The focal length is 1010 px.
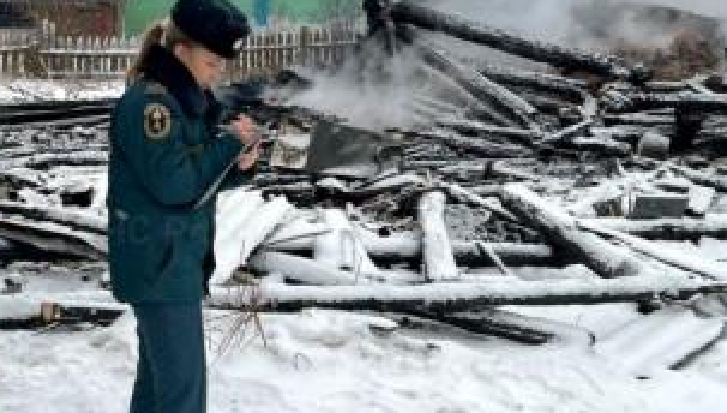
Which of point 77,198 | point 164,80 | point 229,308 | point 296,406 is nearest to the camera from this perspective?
point 164,80

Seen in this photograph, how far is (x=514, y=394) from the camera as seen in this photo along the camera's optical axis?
17.7 feet

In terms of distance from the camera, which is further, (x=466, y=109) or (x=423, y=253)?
(x=466, y=109)

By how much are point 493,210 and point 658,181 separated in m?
2.48

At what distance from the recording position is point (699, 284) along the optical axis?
6606 millimetres

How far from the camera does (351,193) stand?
9451 mm

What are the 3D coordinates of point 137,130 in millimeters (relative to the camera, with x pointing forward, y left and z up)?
(3188, 722, 242)

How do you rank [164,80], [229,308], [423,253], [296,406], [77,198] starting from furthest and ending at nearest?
[77,198]
[423,253]
[229,308]
[296,406]
[164,80]

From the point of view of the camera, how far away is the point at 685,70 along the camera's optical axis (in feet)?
53.2

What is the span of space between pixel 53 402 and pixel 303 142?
7555 millimetres

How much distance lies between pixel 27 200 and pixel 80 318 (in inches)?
121

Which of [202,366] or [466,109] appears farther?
[466,109]

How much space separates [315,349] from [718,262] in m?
3.58

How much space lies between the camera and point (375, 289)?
6.25m

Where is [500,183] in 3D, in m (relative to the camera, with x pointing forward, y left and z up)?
(10.42, -1.35, 0.23)

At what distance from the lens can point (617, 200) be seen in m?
9.46

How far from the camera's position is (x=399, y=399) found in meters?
5.22

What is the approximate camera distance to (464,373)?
18.4ft

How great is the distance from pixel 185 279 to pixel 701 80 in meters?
12.8

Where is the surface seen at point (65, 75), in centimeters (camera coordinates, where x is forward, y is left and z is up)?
(2490, 752, 331)

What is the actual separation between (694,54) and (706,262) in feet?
32.6

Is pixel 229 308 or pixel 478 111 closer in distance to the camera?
pixel 229 308

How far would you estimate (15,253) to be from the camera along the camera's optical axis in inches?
286
